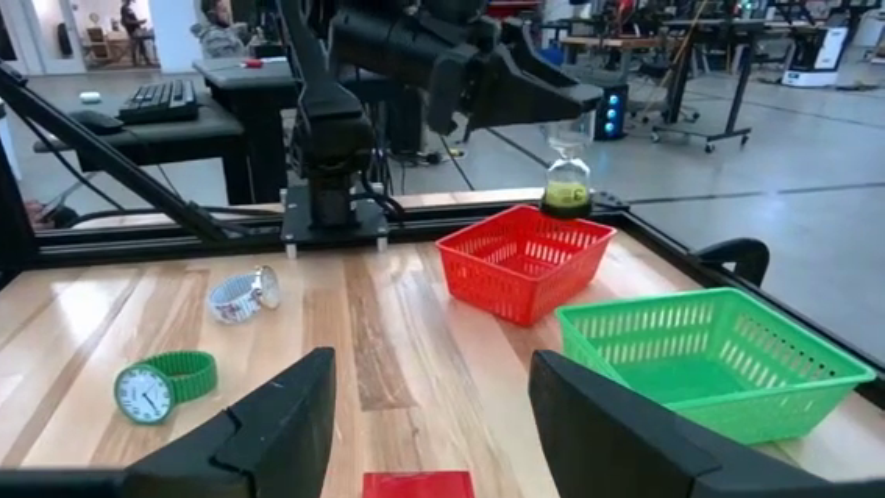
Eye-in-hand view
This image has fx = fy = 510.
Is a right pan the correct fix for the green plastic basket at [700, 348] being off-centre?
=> Yes
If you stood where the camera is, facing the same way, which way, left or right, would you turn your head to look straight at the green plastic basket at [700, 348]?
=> Right
